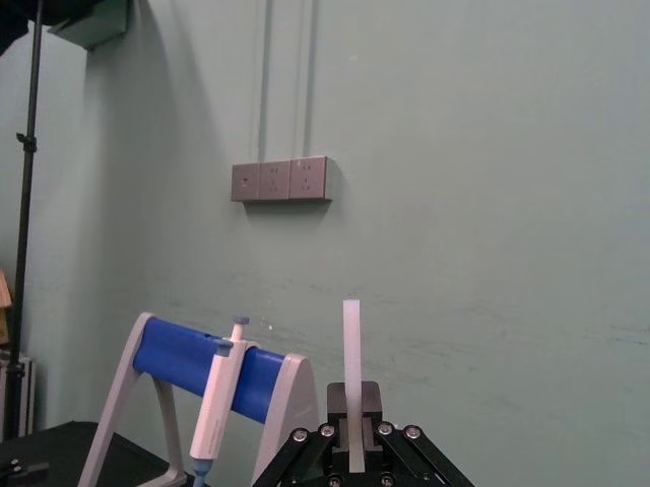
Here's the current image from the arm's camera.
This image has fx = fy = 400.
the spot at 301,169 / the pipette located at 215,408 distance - 544mm
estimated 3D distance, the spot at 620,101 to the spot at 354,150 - 440mm
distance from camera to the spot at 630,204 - 573mm
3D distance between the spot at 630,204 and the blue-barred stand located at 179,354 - 658mm
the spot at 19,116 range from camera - 1632mm
